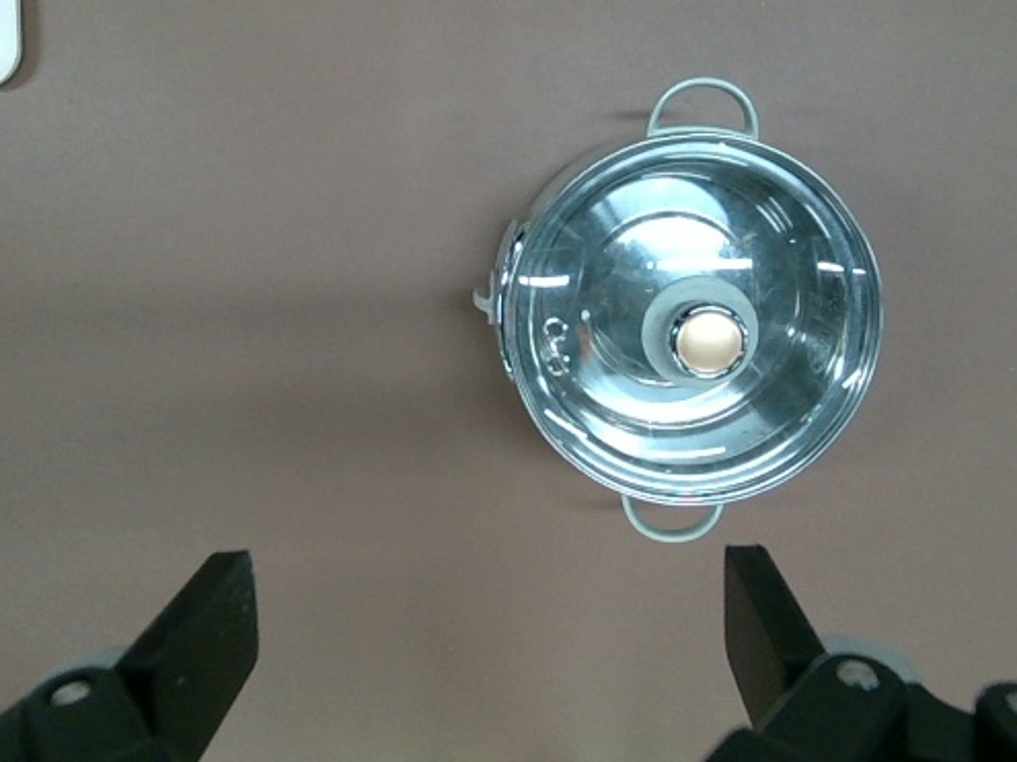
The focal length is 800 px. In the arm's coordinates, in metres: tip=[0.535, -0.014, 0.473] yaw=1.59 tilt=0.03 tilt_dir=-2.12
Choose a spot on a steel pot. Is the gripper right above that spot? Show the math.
Steel pot: at (695, 321)
Going straight down, the gripper lands at: (537, 304)
Gap right in the picture ≈ 0.094 m
Gap up in the picture ≈ 0.000 m
Picture right, in the arm's axes = (cos(yaw), sin(yaw)) = (cos(1.59), sin(1.59)) = (-0.019, 1.000)
Picture up, in the arm's axes = (-sin(yaw), cos(yaw)) = (-1.000, -0.019)
Move = gap right × picture right + gap up × picture up = 0.094 × (-0.019, 1.000) + 0.000 × (-1.000, -0.019) = (-0.002, 0.094) m
New position = tip + move = (0.535, -0.014) + (-0.002, 0.094) = (0.533, 0.080) m
Distance to move = √((-0.002)² + 0.094²) = 0.094 m
Lined up (within 0.02 m)? 0.094 ≥ 0.02, so no
